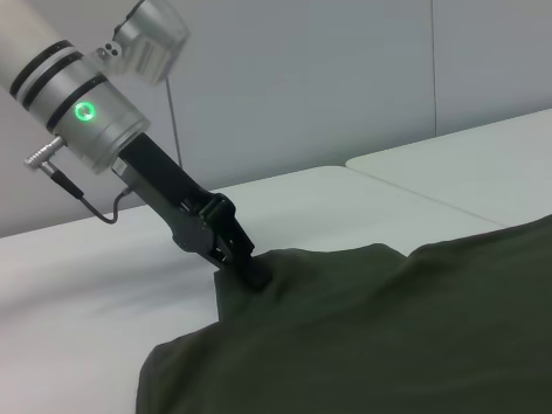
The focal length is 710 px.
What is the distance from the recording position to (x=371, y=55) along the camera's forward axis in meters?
0.95

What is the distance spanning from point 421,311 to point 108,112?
0.28 meters

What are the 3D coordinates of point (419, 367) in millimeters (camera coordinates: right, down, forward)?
(88, 99, 436)

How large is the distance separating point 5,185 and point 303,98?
37.3 centimetres

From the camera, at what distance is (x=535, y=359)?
0.43 meters

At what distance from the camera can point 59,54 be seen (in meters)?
0.55

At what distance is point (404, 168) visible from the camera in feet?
2.85

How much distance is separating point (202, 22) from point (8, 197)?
299 millimetres

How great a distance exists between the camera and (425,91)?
996mm

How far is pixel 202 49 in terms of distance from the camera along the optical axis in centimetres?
85.6

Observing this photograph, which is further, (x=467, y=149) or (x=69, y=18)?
(x=467, y=149)

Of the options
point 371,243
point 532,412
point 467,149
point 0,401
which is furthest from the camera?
point 467,149

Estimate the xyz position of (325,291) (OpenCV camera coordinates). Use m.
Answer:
(0.038, 0.065, 0.546)

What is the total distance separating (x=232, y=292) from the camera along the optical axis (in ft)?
1.88

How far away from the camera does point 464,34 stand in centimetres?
99.5

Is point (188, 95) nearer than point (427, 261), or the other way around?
point (427, 261)

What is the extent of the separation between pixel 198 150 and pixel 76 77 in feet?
1.13
